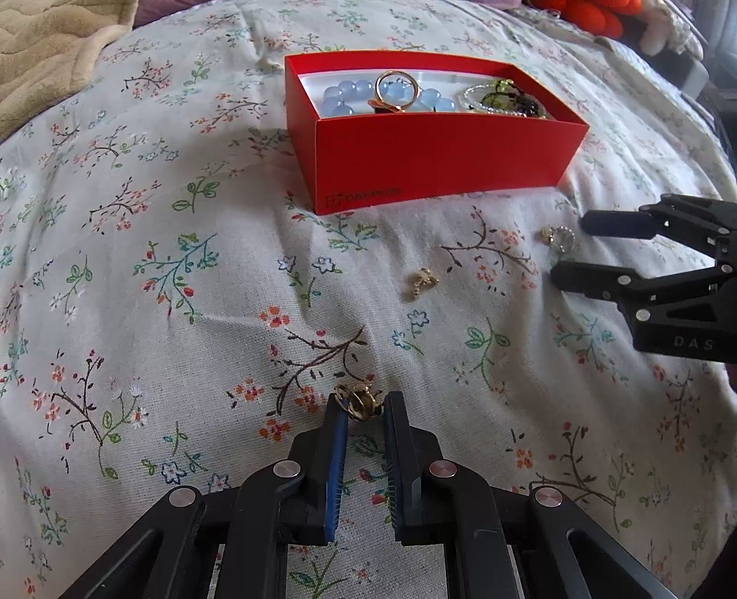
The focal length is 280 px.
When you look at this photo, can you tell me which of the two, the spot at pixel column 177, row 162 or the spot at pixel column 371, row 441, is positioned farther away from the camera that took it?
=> The spot at pixel column 177, row 162.
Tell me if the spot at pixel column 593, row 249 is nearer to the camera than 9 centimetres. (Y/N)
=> N.
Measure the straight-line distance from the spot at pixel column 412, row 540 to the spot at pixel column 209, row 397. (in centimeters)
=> Roughly 8.9 centimetres.
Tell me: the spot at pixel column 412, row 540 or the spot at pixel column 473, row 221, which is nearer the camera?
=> The spot at pixel column 412, row 540.
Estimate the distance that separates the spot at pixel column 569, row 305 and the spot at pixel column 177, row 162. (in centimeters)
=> Roughly 24.7 centimetres.
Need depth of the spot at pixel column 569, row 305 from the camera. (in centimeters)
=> Roughly 16.0 centimetres.
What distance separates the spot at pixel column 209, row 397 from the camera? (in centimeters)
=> Roughly 11.6 centimetres.
